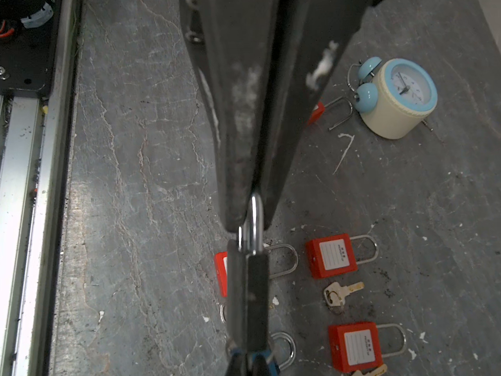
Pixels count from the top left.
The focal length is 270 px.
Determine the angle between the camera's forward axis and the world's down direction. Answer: 27°
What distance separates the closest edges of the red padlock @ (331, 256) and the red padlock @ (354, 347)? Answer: 4.5cm
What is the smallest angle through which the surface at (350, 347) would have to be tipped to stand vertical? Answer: 90°
